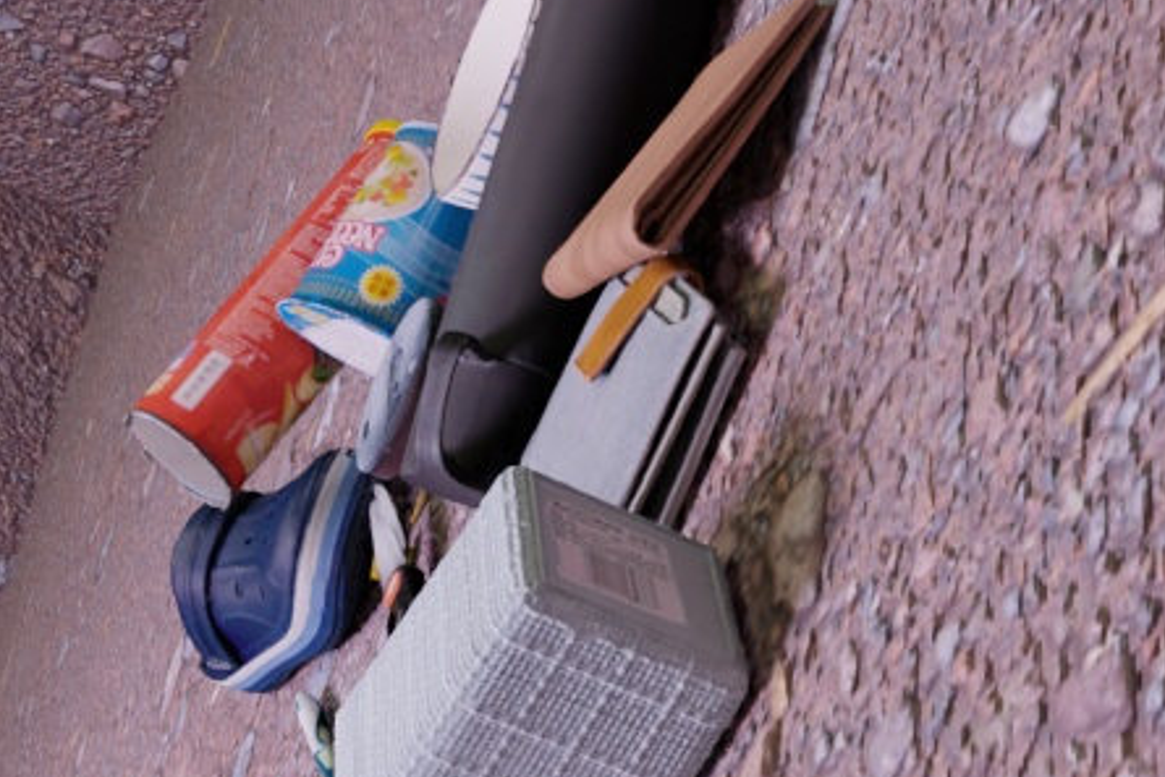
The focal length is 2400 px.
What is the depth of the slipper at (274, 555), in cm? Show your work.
Opposite edges: (349, 451), (223, 685)
True span across the line of sight ≈ 14.1 cm
Apparent span = √((349 - 223)² + (685 - 451)²) = 266 px
Depth = focal length × true span / apparent span = 2400 × 14.1 / 266 = 127.2 cm
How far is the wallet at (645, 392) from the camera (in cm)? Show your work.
Opposite edges: (686, 266), (581, 492)
True span across the line of sight ≈ 8.8 cm
Apparent span = √((686 - 581)² + (492 - 266)²) = 249 px
Depth = focal length × true span / apparent span = 2400 × 8.8 / 249 = 84.8 cm
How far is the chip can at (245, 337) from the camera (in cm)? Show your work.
Opposite edges: (399, 124), (135, 438)
True span across the line of sight ≈ 21.1 cm
Apparent span = √((399 - 135)² + (438 - 124)²) = 410 px
Depth = focal length × true span / apparent span = 2400 × 21.1 / 410 = 123.5 cm
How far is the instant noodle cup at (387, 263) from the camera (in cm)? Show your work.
Opposite edges: (437, 126), (300, 336)
True span across the line of sight ≈ 12.1 cm
Apparent span = √((437 - 300)² + (336 - 126)²) = 251 px
Depth = focal length × true span / apparent span = 2400 × 12.1 / 251 = 115.7 cm
